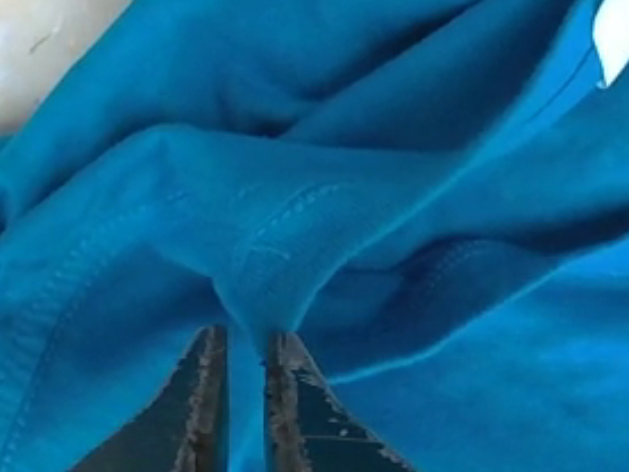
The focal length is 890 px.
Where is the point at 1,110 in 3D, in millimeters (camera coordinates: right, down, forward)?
(-76, -30, 209)

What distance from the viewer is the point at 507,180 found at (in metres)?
0.20

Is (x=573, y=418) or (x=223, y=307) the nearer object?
(x=223, y=307)

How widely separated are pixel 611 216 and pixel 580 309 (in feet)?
0.07

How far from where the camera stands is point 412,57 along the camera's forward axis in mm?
186

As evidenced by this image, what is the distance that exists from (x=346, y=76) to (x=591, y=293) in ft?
0.24

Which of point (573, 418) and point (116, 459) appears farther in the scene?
point (573, 418)

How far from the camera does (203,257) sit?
178 millimetres

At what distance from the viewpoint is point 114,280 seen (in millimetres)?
181

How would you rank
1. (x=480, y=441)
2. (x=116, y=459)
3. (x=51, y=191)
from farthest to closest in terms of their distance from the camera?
(x=480, y=441)
(x=51, y=191)
(x=116, y=459)

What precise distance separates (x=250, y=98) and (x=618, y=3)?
76 millimetres

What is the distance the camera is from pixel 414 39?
0.19 m

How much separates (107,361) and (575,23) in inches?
4.54

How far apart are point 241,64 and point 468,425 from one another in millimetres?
94

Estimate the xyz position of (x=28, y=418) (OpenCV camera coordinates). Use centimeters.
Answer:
(-5.9, 3.7, 17.7)

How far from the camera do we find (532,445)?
7.92 inches

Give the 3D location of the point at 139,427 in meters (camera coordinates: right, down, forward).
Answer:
(-0.020, 0.022, 0.101)

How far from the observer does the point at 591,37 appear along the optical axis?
18.2 centimetres

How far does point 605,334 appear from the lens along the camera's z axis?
0.20 metres

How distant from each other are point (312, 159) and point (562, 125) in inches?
2.23

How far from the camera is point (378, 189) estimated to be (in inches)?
6.88

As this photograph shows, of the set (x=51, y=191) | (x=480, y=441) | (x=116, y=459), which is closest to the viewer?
(x=116, y=459)
